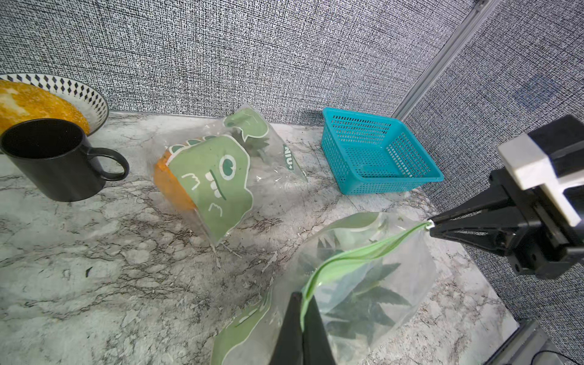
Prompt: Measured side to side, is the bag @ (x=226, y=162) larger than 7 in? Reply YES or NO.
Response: YES

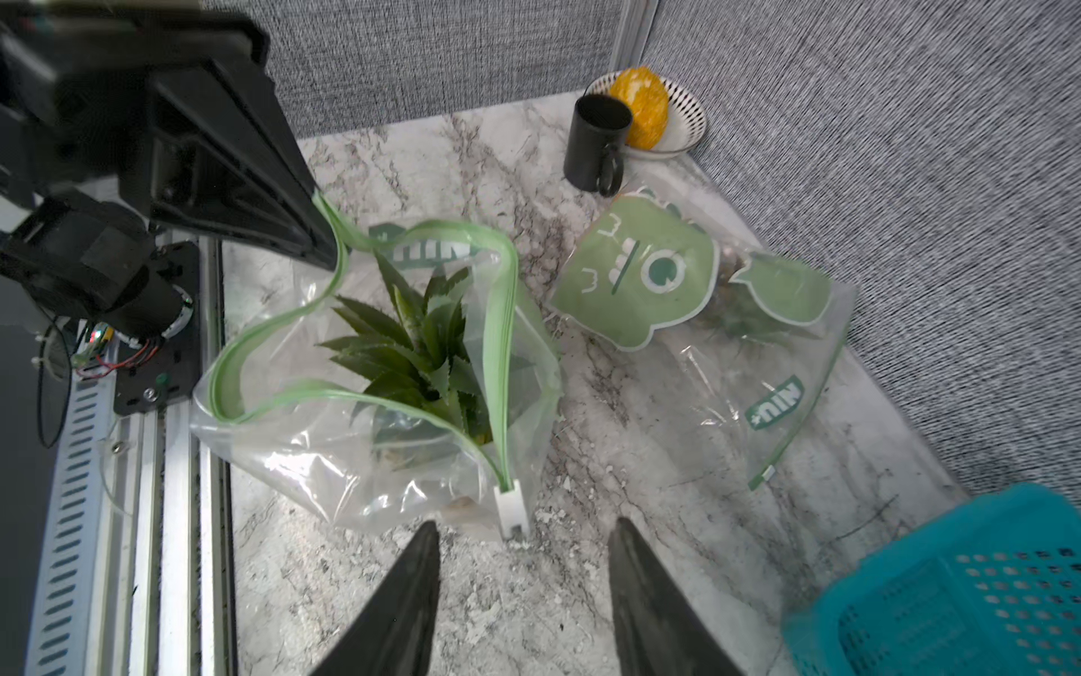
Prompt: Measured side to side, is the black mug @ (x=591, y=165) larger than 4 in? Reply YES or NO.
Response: NO

